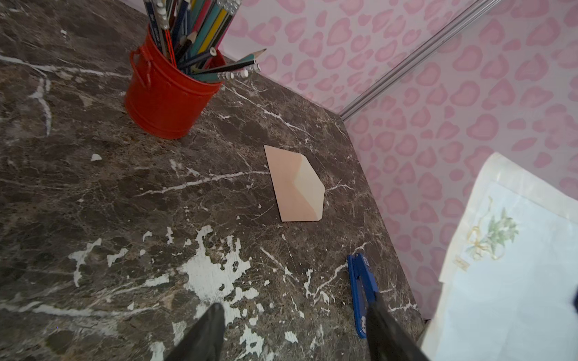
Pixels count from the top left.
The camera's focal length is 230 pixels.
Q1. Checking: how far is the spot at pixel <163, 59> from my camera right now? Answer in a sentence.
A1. Seen from the camera, the spot at pixel <163, 59> lies at a depth of 25.3 centimetres.

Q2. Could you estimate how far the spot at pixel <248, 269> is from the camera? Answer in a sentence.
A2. From the lens, the spot at pixel <248, 269> is about 34.3 centimetres away.

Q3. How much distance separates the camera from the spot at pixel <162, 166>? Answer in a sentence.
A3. The camera is separated from the spot at pixel <162, 166> by 32.1 centimetres.

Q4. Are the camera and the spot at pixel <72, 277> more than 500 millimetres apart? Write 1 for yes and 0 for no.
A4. 0

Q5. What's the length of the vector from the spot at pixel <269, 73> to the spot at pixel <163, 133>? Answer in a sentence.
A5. The actual distance between the spot at pixel <269, 73> and the spot at pixel <163, 133> is close to 41.4 centimetres.

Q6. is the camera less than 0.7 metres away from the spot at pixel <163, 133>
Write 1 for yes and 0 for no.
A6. 1

